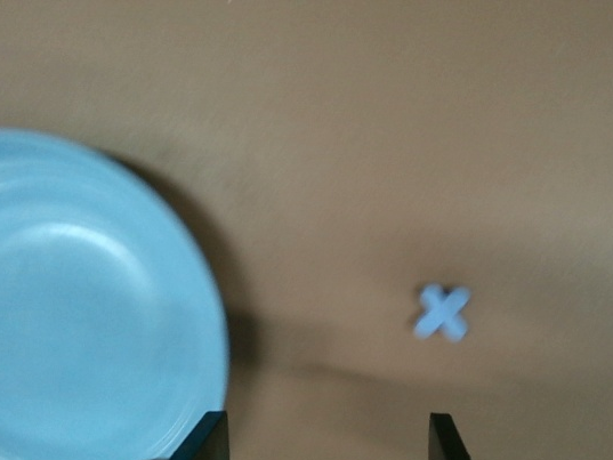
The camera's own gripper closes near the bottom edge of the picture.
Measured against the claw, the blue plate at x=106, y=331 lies left.
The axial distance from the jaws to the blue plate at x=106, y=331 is 6.1 centimetres.
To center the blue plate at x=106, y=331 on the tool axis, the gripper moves 11.5 centimetres to the left and 3.0 centimetres up.
